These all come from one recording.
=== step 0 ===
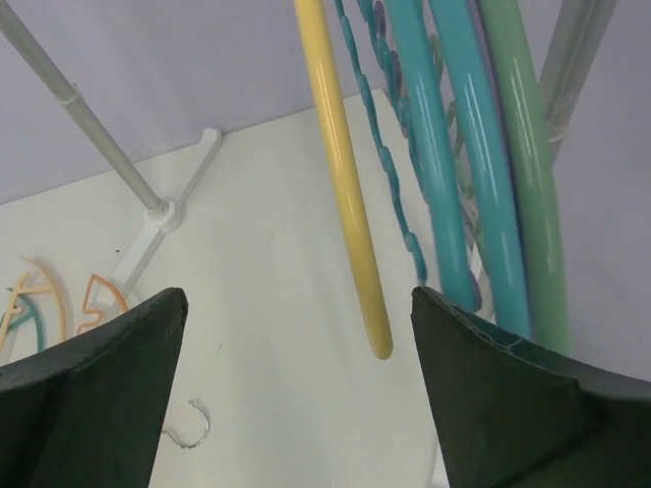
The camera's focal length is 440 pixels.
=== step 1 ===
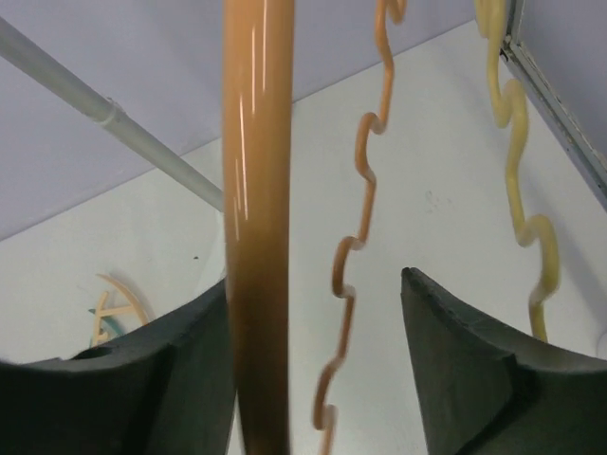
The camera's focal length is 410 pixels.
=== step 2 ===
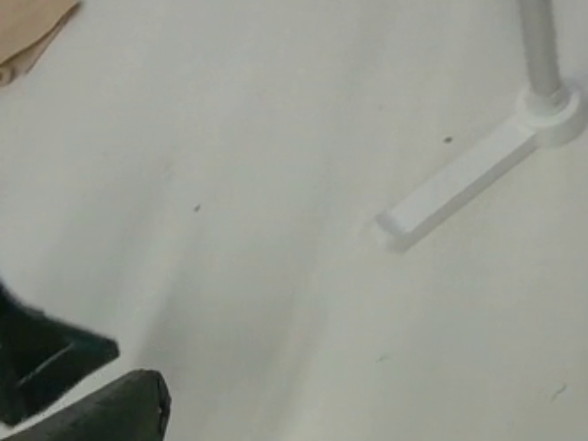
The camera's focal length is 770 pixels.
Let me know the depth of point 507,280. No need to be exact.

58 centimetres.

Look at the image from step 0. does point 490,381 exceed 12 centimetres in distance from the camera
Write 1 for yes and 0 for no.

0

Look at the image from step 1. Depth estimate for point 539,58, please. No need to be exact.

54 centimetres.

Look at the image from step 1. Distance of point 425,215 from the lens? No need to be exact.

51 centimetres.

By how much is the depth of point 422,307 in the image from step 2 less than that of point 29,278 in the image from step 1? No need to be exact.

9 centimetres.

